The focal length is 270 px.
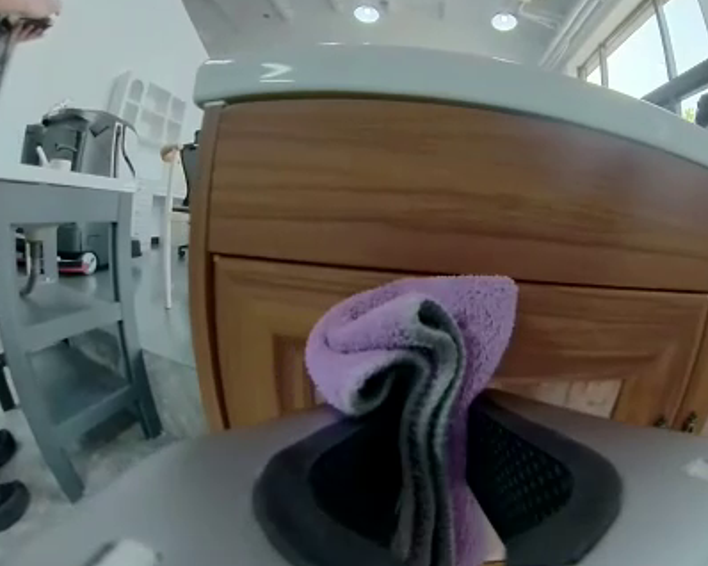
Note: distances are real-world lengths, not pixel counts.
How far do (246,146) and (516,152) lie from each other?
0.380ft

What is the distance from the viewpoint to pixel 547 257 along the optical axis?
0.295 feet

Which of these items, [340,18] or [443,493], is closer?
[443,493]

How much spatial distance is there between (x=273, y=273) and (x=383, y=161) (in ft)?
0.218

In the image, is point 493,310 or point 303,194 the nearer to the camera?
point 493,310

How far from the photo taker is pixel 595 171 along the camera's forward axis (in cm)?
7.7

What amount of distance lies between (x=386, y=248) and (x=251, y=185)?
6.5 cm

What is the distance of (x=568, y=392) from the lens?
0.332ft

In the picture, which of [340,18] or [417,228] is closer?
[417,228]

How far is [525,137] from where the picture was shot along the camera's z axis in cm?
8.3

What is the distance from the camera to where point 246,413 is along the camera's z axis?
0.458 feet

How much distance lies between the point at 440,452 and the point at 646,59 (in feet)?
17.683

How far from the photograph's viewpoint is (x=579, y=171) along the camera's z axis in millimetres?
79

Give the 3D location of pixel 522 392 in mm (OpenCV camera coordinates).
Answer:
(76, 55, 107)

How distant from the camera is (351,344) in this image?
89 mm

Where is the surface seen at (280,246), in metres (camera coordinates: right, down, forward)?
(-0.032, -0.015, 0.117)

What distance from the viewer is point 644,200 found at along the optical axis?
0.071m

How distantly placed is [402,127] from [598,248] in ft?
0.326

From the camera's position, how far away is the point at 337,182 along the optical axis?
0.106 meters

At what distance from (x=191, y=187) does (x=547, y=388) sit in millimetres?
195

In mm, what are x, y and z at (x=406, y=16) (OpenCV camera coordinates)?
(648, -5310, 3903)
